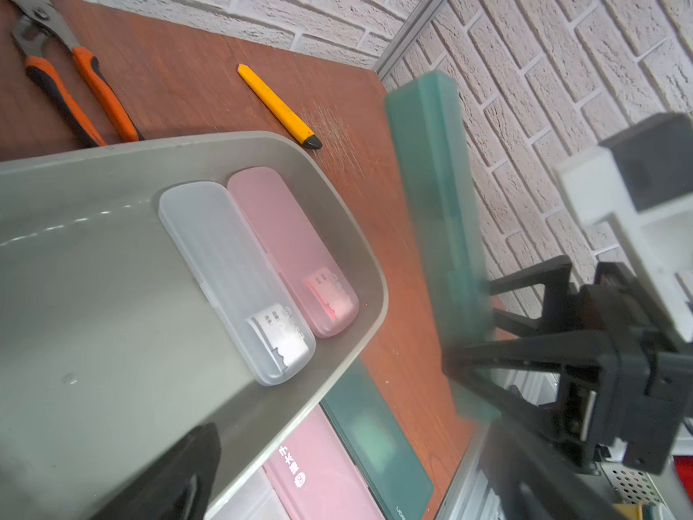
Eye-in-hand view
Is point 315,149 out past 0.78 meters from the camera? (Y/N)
N.
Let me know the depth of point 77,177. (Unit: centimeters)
Around 23.1 centimeters.
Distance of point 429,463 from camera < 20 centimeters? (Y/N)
N.
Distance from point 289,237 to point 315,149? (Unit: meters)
Around 0.197 meters, point to point.
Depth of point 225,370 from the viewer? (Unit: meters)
0.279 meters or so.
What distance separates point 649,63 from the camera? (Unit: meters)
About 0.473 meters.
